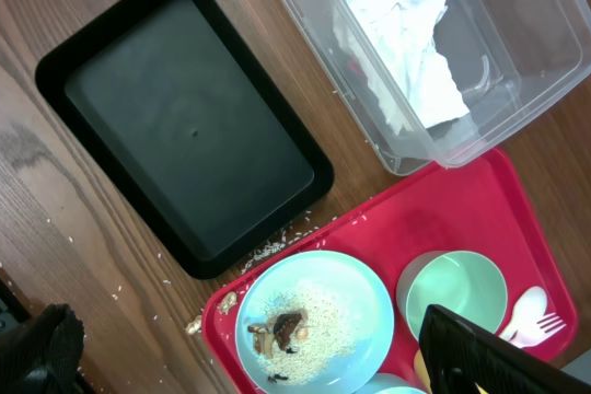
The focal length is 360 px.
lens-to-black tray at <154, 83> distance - 39 centimetres
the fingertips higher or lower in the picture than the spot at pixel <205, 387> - Higher
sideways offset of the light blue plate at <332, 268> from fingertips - Right 9 centimetres
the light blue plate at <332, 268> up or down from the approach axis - Down
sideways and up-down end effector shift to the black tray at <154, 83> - Left 11 centimetres, then up 1 centimetre
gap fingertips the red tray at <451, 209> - 42 centimetres
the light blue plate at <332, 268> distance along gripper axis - 27 centimetres
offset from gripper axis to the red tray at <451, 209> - Right 24 centimetres, then down 13 centimetres
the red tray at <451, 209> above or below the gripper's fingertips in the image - Above
